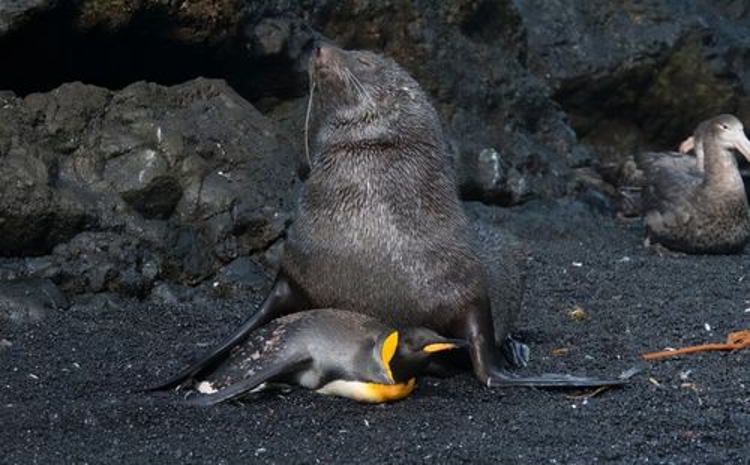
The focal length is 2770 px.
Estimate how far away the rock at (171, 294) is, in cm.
1582.8
